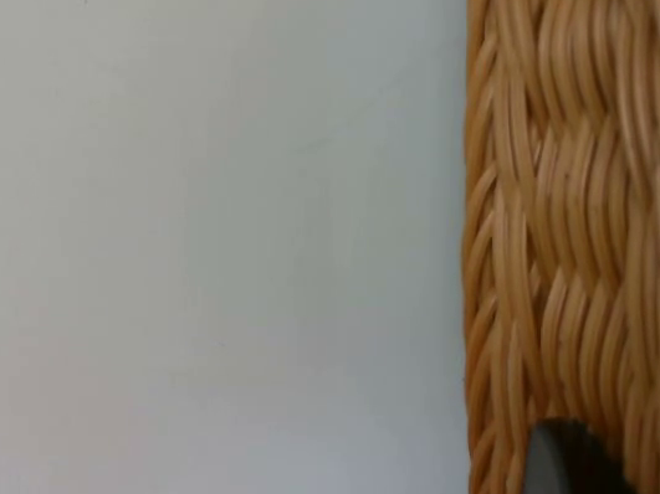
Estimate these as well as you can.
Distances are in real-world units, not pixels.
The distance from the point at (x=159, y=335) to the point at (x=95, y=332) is 2.0 cm.
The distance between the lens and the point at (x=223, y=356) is 24.8 cm.
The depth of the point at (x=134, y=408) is 23.4 cm.
